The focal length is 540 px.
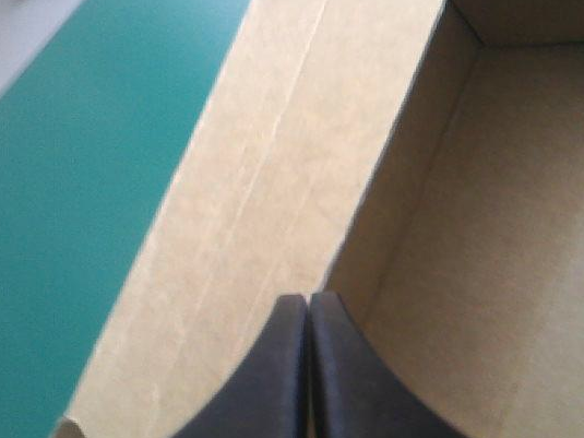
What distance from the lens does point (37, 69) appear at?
1.885 ft

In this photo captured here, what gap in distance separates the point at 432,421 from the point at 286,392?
21mm

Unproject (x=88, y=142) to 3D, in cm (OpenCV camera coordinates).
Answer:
(-19.2, -7.3, 51.4)

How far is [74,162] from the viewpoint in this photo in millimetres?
520

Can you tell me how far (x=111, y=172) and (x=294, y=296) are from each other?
41.6 centimetres

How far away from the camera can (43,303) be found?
0.509 meters

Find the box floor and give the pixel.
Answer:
(525, 261)

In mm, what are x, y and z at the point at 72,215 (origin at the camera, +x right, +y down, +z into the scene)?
(-204, -3, 510)

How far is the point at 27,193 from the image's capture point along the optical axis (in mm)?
547

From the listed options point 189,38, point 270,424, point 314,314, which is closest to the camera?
point 270,424

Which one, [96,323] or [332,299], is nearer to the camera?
[332,299]

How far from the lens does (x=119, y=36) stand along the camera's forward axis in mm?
516

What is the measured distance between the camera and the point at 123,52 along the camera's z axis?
50.9cm

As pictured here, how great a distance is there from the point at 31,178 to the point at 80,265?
0.122m

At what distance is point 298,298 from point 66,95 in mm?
505

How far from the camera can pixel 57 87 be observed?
1.809ft

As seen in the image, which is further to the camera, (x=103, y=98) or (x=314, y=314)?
(x=103, y=98)

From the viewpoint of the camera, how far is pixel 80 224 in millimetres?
503
